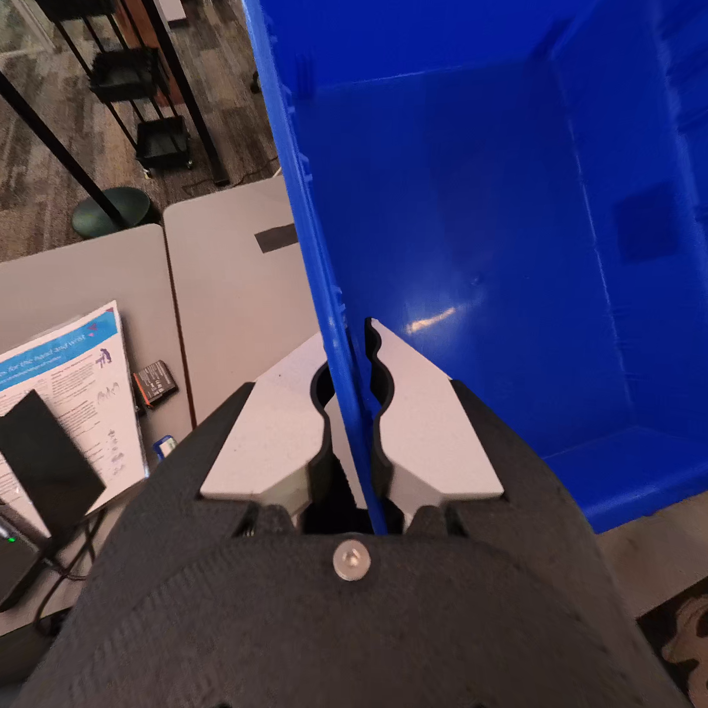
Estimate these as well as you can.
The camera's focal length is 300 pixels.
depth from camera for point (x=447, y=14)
Roughly 15.6 cm

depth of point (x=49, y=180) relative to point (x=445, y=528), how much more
Roughly 165.0 cm

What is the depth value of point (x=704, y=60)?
Roughly 13.6 cm

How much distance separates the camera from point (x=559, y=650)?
Roughly 4.0 cm

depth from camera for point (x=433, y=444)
Roughly 7.4 cm

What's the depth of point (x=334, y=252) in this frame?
Roughly 17.8 cm

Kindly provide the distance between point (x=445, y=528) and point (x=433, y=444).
Roughly 2.0 cm

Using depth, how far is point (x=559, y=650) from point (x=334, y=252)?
Roughly 17.5 cm

